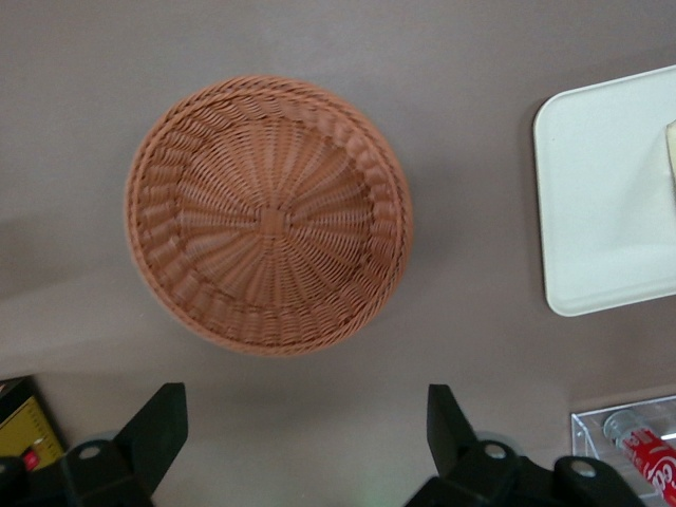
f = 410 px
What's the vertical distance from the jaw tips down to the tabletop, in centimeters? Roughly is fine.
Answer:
32 centimeters.
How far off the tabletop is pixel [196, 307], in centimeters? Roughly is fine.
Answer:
4 centimeters.
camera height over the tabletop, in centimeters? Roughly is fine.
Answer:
46 centimeters.
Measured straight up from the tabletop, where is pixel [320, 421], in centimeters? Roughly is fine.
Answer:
0 centimeters.
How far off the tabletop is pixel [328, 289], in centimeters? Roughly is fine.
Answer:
2 centimeters.
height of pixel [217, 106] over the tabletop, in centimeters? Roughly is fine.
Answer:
5 centimeters.
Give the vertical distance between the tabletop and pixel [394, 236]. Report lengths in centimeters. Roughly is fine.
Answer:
5 centimeters.
